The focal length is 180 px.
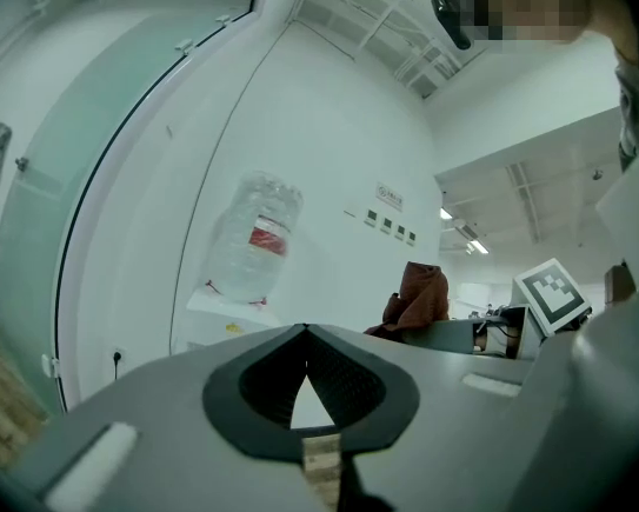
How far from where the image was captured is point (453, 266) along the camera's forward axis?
16.145ft

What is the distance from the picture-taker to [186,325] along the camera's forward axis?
397 mm

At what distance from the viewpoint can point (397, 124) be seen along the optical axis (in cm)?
122.9

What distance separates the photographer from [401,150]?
1222mm

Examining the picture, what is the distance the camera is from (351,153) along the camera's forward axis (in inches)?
39.14

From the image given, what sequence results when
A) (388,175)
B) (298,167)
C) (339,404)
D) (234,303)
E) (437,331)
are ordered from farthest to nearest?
(388,175) > (298,167) > (234,303) > (437,331) > (339,404)

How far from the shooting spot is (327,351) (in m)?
0.088

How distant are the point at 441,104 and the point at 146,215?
9.289ft

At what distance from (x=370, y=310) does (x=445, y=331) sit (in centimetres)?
95.1

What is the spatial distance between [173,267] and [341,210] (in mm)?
867

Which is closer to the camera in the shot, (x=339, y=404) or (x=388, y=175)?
(x=339, y=404)

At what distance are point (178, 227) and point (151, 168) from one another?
29.4 cm

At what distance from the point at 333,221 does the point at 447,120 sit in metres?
1.841

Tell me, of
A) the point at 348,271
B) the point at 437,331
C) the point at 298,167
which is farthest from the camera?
the point at 348,271

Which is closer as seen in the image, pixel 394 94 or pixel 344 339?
pixel 344 339

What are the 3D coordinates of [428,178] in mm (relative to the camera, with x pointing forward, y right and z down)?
(1375, 987, -671)

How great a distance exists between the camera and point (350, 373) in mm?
73

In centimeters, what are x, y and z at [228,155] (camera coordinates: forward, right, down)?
(68.7, -41.8, -46.2)

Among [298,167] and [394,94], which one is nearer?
[298,167]

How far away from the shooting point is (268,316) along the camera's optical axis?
58.0 centimetres

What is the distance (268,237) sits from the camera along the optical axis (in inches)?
21.49

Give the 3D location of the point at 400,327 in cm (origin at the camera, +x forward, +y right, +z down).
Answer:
(15.9, 7.7, 6.9)

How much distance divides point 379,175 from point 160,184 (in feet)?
4.051
